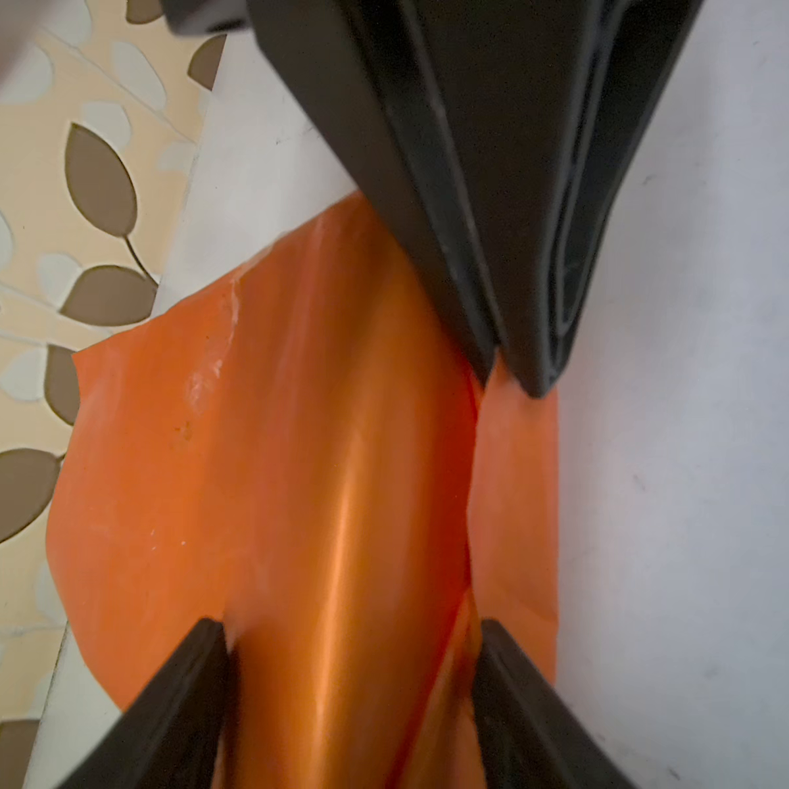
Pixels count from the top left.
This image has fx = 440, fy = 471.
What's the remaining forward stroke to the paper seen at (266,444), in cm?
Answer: Approx. 3.1 centimetres.
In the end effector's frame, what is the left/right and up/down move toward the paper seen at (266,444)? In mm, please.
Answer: 19 millimetres to the left / 28 millimetres up.
